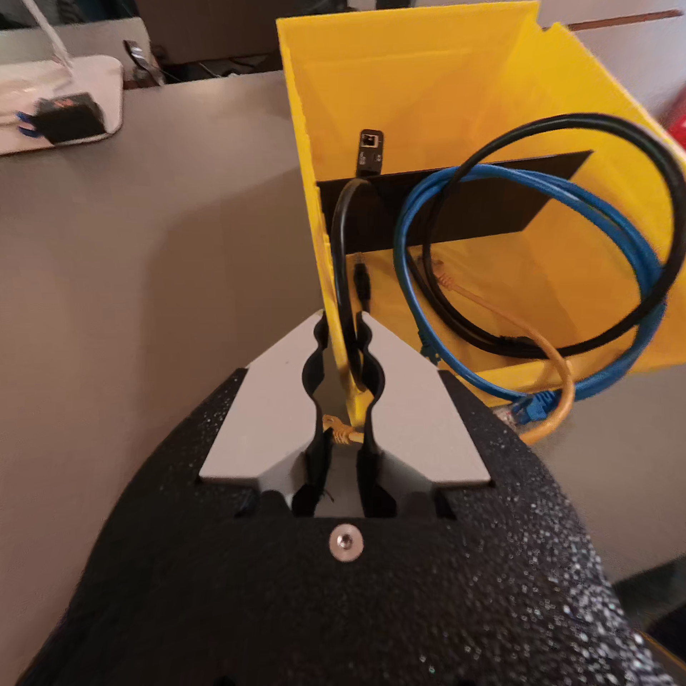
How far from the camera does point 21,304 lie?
9.28 inches

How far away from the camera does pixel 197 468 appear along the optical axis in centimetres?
6.5

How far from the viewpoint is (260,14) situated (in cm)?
39.5

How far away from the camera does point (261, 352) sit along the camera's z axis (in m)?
0.223

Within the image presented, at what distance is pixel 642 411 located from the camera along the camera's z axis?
8.29 inches

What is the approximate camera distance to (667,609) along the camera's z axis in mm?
165

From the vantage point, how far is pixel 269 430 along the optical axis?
74mm

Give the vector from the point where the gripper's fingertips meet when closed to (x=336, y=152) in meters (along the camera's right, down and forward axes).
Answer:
(-0.007, -0.174, 0.134)

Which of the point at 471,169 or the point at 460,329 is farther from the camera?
the point at 460,329

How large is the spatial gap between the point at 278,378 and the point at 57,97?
443 millimetres

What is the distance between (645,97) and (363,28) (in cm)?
40.1

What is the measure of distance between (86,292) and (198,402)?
14.4 cm

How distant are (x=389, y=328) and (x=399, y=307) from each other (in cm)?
2.0

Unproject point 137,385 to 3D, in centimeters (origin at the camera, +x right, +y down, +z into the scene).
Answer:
(-15.1, 3.1, 21.2)

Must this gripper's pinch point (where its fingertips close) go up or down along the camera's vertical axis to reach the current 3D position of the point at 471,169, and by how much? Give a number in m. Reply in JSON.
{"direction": "up", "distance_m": 0.090}

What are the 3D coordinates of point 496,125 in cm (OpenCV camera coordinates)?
(14.5, -20.4, 27.1)

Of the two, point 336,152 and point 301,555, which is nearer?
point 301,555

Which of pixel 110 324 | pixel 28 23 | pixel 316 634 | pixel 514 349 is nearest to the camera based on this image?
pixel 316 634

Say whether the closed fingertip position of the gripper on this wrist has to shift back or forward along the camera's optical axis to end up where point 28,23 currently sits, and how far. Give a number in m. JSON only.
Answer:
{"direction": "forward", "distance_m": 1.504}

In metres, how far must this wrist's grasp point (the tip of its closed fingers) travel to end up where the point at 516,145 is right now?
0.247

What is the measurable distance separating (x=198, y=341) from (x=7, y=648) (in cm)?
19.3

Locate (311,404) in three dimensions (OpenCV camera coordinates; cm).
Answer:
(-0.9, 1.8, 8.2)

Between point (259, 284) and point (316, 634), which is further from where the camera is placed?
point (259, 284)

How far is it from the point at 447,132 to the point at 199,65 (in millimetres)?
383

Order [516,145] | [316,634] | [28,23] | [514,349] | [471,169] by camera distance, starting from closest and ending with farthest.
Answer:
[316,634], [471,169], [514,349], [516,145], [28,23]

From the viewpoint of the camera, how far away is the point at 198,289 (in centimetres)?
24.4

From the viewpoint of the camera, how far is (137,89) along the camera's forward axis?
1.150ft
